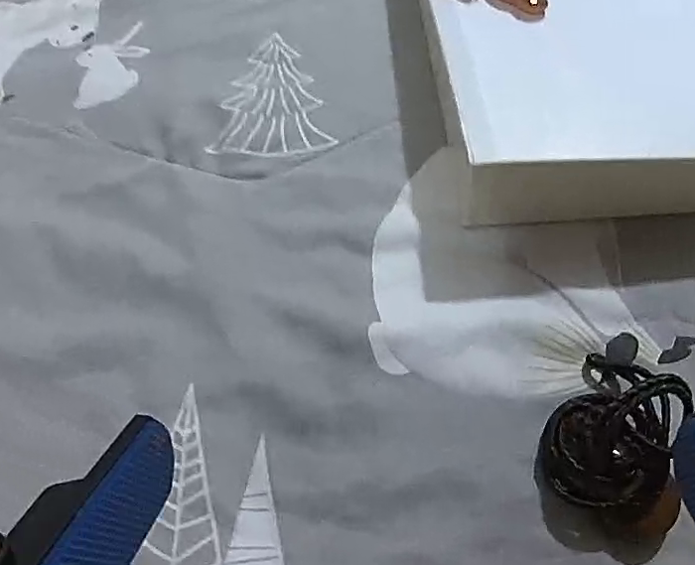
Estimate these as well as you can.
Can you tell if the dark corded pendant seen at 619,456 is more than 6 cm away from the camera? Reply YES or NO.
YES
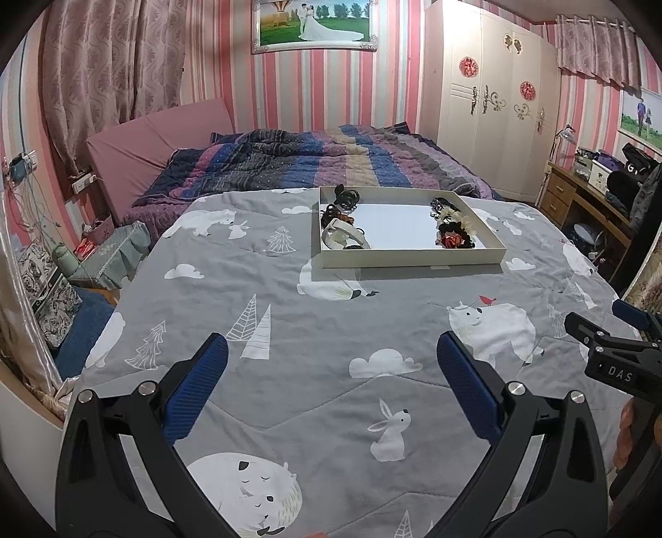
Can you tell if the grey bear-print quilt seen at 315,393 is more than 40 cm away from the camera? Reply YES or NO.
NO
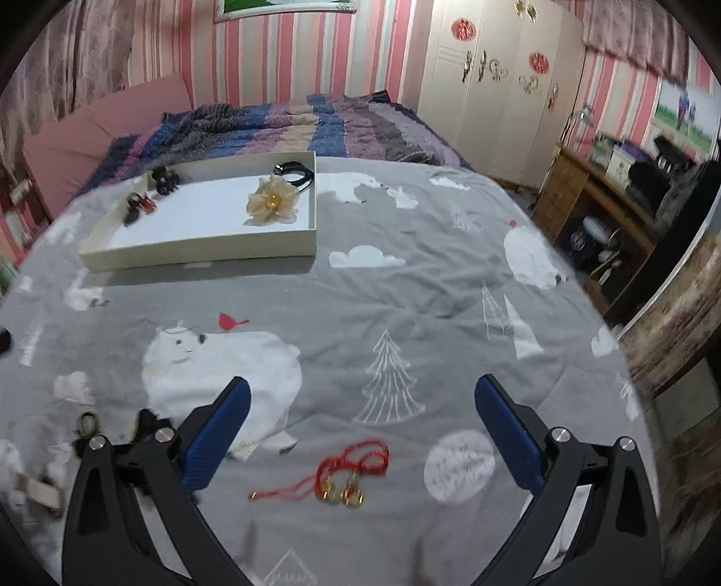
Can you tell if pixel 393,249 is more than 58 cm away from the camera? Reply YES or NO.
NO
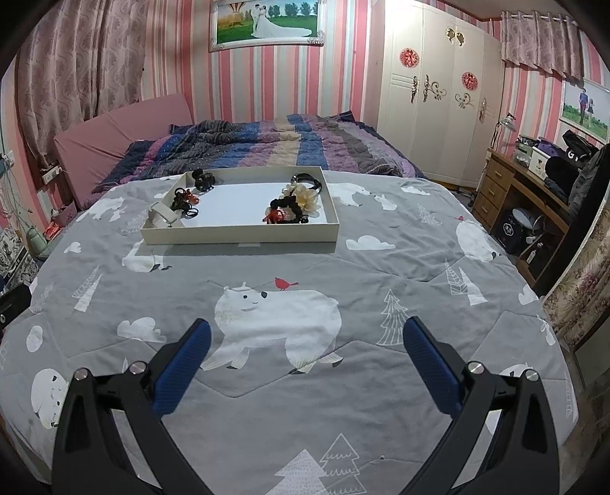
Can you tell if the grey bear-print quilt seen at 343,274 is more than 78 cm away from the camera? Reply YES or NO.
NO
